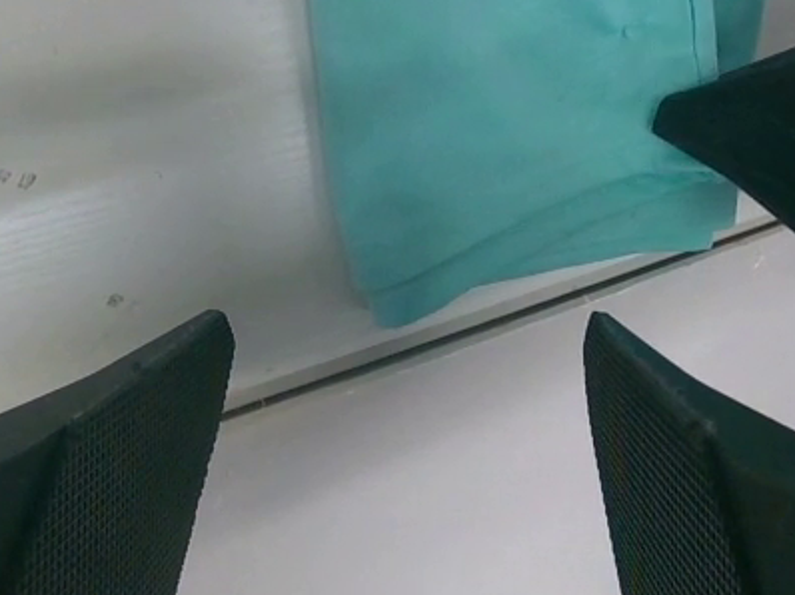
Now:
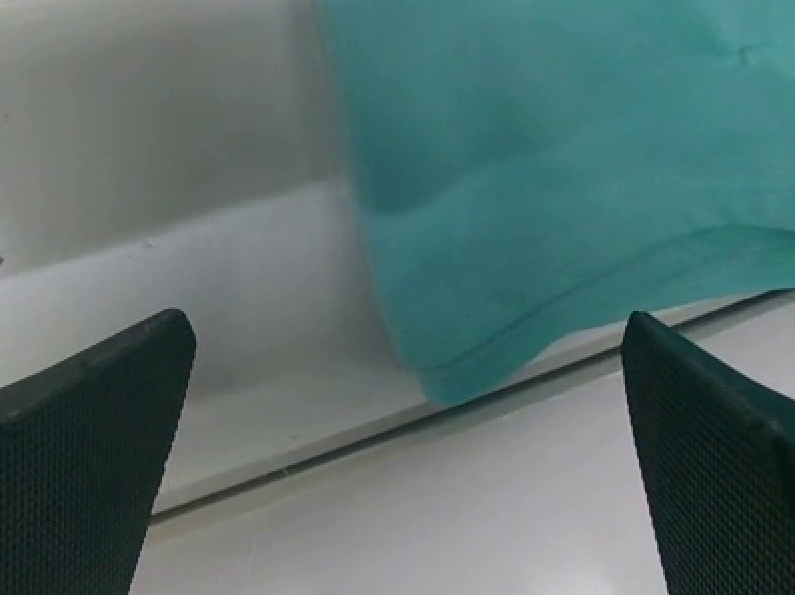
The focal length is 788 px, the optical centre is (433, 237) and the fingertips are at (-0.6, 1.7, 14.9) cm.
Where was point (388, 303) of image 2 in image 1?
[349, 230]
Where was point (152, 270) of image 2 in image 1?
[161, 198]
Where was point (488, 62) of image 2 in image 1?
[436, 33]
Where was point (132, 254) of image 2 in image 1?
[145, 183]
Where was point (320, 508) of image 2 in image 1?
[290, 439]
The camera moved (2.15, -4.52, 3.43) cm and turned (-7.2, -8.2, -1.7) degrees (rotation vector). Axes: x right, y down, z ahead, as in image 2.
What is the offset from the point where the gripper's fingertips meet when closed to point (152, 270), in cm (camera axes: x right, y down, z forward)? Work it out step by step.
In image 1: (161, 198)
Lens distortion: small
With the camera's turn undone = (161, 198) rotated by (7.2, 8.2, 1.7) degrees = (282, 95)
Shift in y = 95 - 270 = -175 px
Pixels from centre = 95 - 237 = -142 px
Depth = (focal length * move down - pixels from centre * move ahead) / shift = (788 * (-4.52) - (-142) * 3.43) / (-175) = (-3561.76 - (-487.06)) / (-175) = -3074.7 / (-175) = 17.6 cm
Right of the camera = (x - centre x) * depth / focal length = (152 - 433) * 17.6 / 788 = -6.3 cm
Down from the camera = (y - centre y) * depth / focal length = (270 - 237) * 17.6 / 788 = 0.7 cm
From the fingertips = (right, down, depth) - fingertips = (-6.3, 0.7, 17.6) - (-0.6, 1.7, 14.9) = (-5.7, -1.0, 2.7) cm
Between the fingers? no
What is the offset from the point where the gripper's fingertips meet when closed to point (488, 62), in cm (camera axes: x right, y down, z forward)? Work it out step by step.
In image 1: (436, 33)
Lens distortion: small
With the camera's turn undone = (436, 33) rotated by (7.2, 8.2, 1.7) degrees = (560, -78)
Shift in y = -78 - 62 = -140 px
Pixels from centre = -78 - 237 = -315 px
Depth = (focal length * move down - pixels from centre * move ahead) / shift = (788 * (-4.52) - (-315) * 3.43) / (-140) = (-3561.76 - (-1080.45)) / (-140) = -2481.31 / (-140) = 17.7 cm
Right of the camera = (x - centre x) * depth / focal length = (488 - 433) * 17.7 / 788 = 1.2 cm
Down from the camera = (y - centre y) * depth / focal length = (62 - 237) * 17.7 / 788 = -3.9 cm
From the fingertips = (right, down, depth) - fingertips = (1.2, -3.9, 17.7) - (-0.6, 1.7, 14.9) = (1.8, -5.6, 2.8) cm
Between the fingers? no
